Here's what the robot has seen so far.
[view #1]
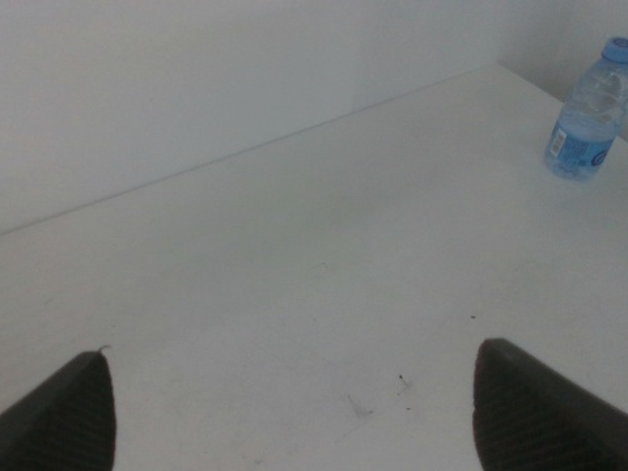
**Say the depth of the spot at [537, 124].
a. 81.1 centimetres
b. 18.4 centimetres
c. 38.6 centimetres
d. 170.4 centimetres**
a. 81.1 centimetres

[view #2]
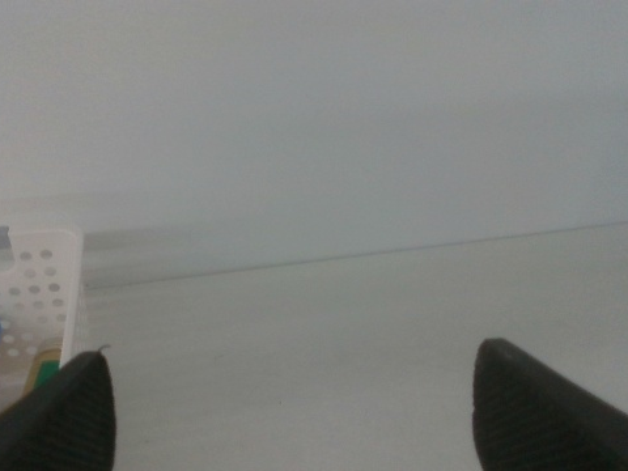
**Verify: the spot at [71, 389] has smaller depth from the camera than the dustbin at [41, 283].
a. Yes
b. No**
a. Yes

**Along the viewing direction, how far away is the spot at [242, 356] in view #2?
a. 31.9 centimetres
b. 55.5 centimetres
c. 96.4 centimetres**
b. 55.5 centimetres

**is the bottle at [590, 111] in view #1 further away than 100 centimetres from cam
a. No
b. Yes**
a. No

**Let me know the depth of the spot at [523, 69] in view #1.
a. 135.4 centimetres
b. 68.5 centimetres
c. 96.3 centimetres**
c. 96.3 centimetres

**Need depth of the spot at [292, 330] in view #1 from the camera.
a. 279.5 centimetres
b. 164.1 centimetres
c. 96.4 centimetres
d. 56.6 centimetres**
d. 56.6 centimetres

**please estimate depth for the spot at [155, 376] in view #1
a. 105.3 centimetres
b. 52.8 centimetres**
b. 52.8 centimetres

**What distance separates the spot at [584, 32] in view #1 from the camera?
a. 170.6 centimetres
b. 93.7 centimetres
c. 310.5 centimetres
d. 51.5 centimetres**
b. 93.7 centimetres

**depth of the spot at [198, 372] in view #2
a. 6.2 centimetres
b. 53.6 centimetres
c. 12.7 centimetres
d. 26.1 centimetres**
b. 53.6 centimetres

